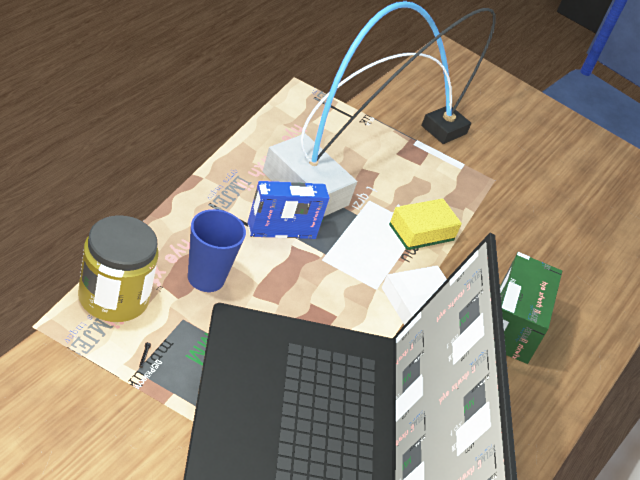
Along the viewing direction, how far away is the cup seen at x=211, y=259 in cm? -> 137
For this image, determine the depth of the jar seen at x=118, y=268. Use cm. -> 128
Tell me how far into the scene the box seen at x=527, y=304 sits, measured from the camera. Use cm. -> 144
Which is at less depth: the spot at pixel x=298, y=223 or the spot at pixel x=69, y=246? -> spot at pixel x=298, y=223
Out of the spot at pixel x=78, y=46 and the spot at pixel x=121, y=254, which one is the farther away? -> spot at pixel x=78, y=46
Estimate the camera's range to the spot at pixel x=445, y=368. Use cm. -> 126
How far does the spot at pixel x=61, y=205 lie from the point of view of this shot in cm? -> 274
